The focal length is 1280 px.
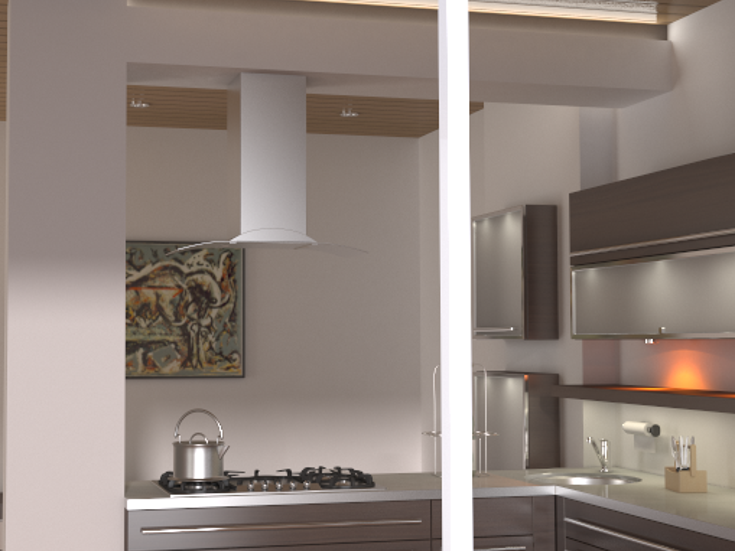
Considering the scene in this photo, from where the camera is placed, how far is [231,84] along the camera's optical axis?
4829 mm

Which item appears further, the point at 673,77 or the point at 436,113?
the point at 436,113

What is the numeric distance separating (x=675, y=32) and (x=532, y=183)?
3.71ft

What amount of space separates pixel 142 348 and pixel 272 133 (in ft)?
9.72

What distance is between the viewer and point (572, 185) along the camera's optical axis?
5.61 meters

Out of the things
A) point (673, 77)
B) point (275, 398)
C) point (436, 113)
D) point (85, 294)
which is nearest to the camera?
point (85, 294)

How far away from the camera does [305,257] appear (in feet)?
25.2

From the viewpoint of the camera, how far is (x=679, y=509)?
413 centimetres

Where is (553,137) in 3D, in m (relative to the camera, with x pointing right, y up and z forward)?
(0.83, 0.62, 5.79)

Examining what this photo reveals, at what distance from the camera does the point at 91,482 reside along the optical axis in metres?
4.37

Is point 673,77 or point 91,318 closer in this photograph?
point 91,318

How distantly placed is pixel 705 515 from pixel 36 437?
2.20 m

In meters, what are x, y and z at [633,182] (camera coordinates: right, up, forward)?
(0.98, 0.34, 4.78)

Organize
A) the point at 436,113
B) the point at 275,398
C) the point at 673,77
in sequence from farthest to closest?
the point at 275,398
the point at 436,113
the point at 673,77

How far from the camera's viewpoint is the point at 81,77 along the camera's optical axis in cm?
443

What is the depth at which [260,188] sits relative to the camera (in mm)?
4680

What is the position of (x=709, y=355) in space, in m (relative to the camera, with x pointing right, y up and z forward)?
(1.27, -0.30, 4.85)

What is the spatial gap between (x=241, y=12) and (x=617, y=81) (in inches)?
59.1

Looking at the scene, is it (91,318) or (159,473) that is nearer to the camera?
(91,318)

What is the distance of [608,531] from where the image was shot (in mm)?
4343

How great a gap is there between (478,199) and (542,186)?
1.13m

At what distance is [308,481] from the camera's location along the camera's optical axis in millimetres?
4573

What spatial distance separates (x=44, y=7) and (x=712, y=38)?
245 cm
